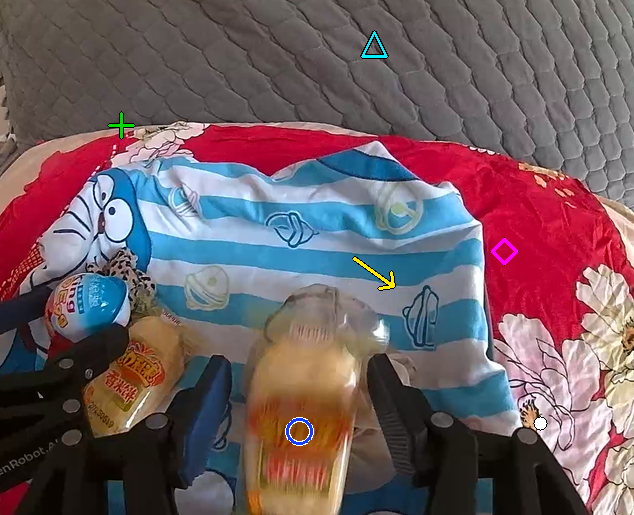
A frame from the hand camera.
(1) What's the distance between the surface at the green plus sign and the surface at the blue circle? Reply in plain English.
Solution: The estimated distance from the surface at the blue circle to the surface at the green plus sign is 53.0cm.
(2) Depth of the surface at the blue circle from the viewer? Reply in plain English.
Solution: The camera is separated from the surface at the blue circle by 9.1cm.
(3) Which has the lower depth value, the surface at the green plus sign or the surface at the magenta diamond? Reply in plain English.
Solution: Comparing how far the surface at the green plus sign and the surface at the magenta diamond are from the camera, the nearer is the surface at the magenta diamond.
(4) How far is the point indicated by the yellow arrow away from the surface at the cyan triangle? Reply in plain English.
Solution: The distance separating the point indicated by the yellow arrow and the surface at the cyan triangle is roughly 31.8cm.
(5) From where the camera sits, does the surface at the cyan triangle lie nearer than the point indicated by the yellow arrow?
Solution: No.
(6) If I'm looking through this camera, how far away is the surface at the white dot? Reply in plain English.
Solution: In this image, the depth of the surface at the white dot is roughly 12.9cm.
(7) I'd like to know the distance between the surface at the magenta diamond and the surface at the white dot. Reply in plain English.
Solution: A string stretched from the surface at the magenta diamond to the surface at the white dot would measure 13.6cm.
